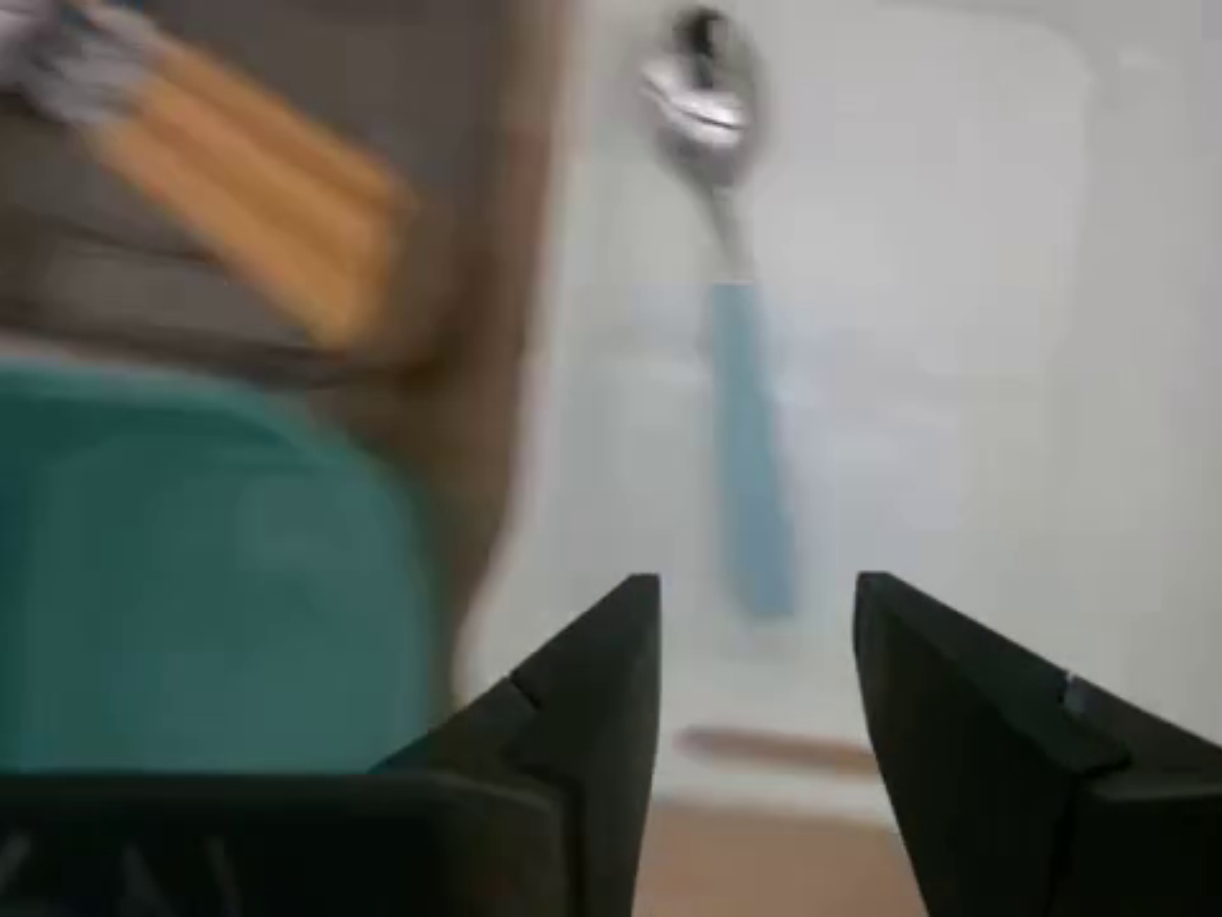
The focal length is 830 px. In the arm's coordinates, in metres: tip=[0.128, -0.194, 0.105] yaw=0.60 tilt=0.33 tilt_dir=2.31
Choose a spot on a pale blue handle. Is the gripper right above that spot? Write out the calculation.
Pale blue handle: at (759, 548)
Spot straight below the gripper: (736, 521)
Offset right in the picture ≈ 0.006 m
Offset up in the picture ≈ -0.008 m
Picture right, in the arm's axes = (cos(yaw), sin(yaw)) = (cos(0.60), sin(0.60)) = (0.825, 0.565)
Picture up, in the arm's axes = (-sin(yaw), cos(yaw)) = (-0.565, 0.825)
Move = offset right × picture right + offset up × picture up = 0.006 × (0.825, 0.565) + (-0.008) × (-0.565, 0.825) = (0.009, -0.003) m
Goal = tip + move = (0.128, -0.194) + (0.009, -0.003) = (0.137, -0.197) m
Distance to move = √(0.009² + (-0.003)²) = 0.009 m
Lined up (within 0.02 m)? 0.009 < 0.02, so yes
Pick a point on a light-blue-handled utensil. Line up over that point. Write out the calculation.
Light-blue-handled utensil: at (703, 87)
Spot straight below the gripper: (736, 521)
Offset right in the picture ≈ -0.009 m
Offset up in the picture ≈ 0.112 m
Picture right, in the arm's axes = (cos(yaw), sin(yaw)) = (cos(0.60), sin(0.60)) = (0.825, 0.565)
Picture up, in the arm's axes = (-sin(yaw), cos(yaw)) = (-0.565, 0.825)
Move = offset right × picture right + offset up × picture up = -0.009 × (0.825, 0.565) + 0.112 × (-0.565, 0.825) = (-0.071, 0.087) m
Goal = tip + move = (0.128, -0.194) + (-0.071, 0.087) = (0.057, -0.107) m
Distance to move = √((-0.071)² + 0.087²) = 0.112 m
Lined up already (within 0.02 m)? 0.112 ≥ 0.02, so no
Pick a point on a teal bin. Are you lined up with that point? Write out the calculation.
Teal bin: at (148, 597)
Spot straight below the gripper: (736, 521)
Offset right in the picture ≈ -0.167 m
Offset up in the picture ≈ -0.023 m
Picture right, in the arm's axes = (cos(yaw), sin(yaw)) = (cos(0.60), sin(0.60)) = (0.825, 0.565)
Picture up, in the arm's axes = (-sin(yaw), cos(yaw)) = (-0.565, 0.825)
Move = offset right × picture right + offset up × picture up = -0.167 × (0.825, 0.565) + (-0.023) × (-0.565, 0.825) = (-0.125, -0.113) m
Goal = tip + move = (0.128, -0.194) + (-0.125, -0.113) = (0.003, -0.307) m
Distance to move = √((-0.125)² + (-0.113)²) = 0.169 m
Lined up (within 0.02 m)? 0.169 ≥ 0.02, so no
